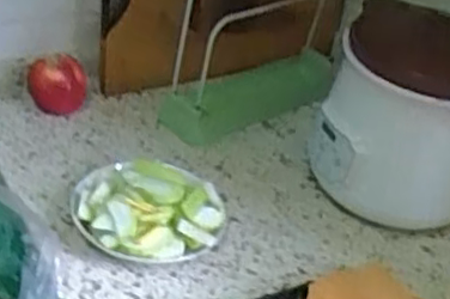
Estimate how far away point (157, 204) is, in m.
0.853
